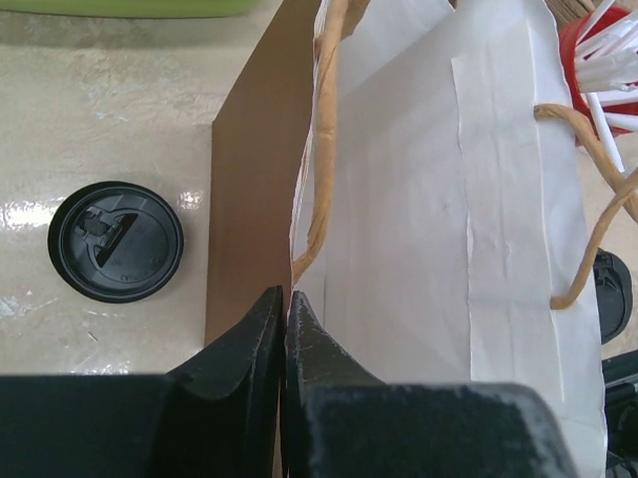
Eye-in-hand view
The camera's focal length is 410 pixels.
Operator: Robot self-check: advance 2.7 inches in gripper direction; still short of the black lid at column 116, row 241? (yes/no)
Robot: Yes.
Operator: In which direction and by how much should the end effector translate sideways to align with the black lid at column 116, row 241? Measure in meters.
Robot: Just about 0.141 meters to the left.
